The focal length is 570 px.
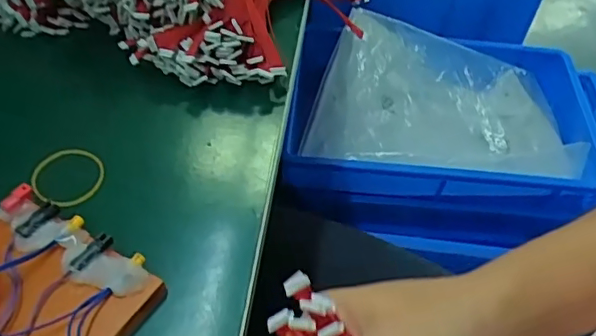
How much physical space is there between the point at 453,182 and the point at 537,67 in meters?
0.293

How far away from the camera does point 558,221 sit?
76.7cm

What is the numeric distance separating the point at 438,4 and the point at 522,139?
44.2 centimetres

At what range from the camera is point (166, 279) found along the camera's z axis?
0.334 m

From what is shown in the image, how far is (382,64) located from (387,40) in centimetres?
3.7

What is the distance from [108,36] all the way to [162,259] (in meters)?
0.230

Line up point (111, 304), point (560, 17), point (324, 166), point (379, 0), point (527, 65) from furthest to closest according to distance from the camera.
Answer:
1. point (560, 17)
2. point (379, 0)
3. point (527, 65)
4. point (324, 166)
5. point (111, 304)

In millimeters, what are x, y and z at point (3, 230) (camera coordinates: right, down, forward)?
(-177, 37, 342)

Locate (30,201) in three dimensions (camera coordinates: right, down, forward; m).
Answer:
(-0.167, 0.021, 0.356)

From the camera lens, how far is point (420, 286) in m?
0.308

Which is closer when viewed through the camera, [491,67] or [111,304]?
[111,304]

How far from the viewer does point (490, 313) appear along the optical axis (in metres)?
0.295

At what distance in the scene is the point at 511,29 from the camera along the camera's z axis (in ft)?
3.995

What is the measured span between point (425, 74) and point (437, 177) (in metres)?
0.200

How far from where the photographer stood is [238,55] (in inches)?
17.41

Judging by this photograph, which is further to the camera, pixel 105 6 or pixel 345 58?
pixel 345 58

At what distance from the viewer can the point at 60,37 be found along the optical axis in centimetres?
49.9

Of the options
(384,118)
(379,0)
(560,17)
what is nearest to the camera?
(384,118)

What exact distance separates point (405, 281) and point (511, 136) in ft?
1.981

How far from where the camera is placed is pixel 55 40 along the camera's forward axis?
49.6 cm

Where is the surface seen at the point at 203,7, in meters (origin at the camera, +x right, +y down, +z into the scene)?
(-0.076, -0.129, 0.457)

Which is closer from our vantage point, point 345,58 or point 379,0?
point 345,58

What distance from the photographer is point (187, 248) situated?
0.357 meters
